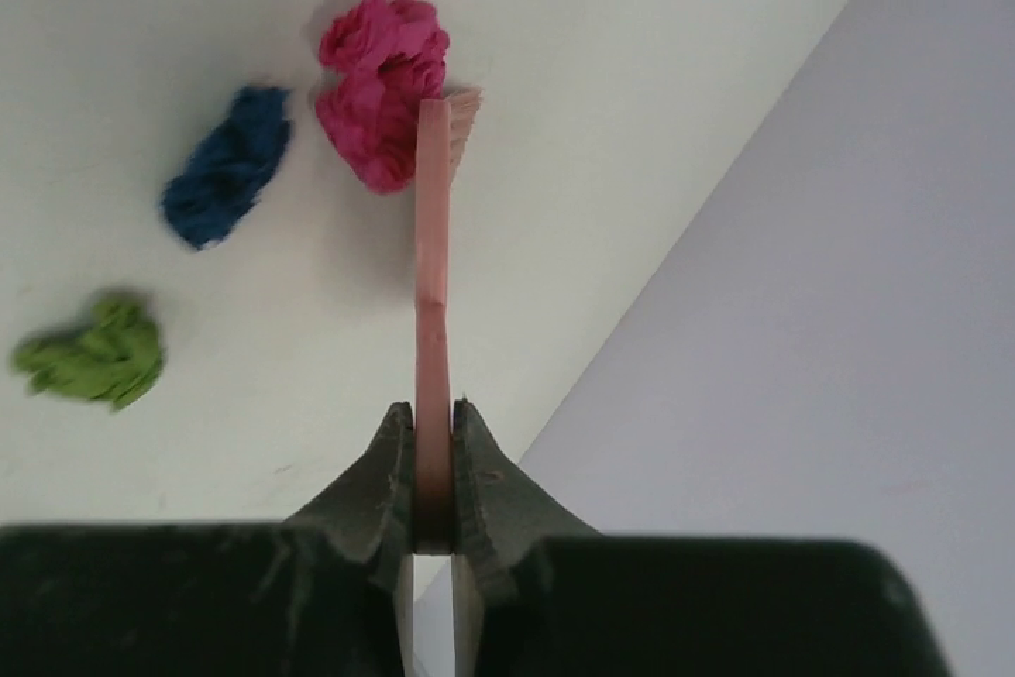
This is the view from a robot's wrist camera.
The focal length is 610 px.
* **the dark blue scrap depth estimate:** 19.2 centimetres.
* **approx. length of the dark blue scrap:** 5.8 centimetres.
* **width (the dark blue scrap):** 2.2 centimetres.
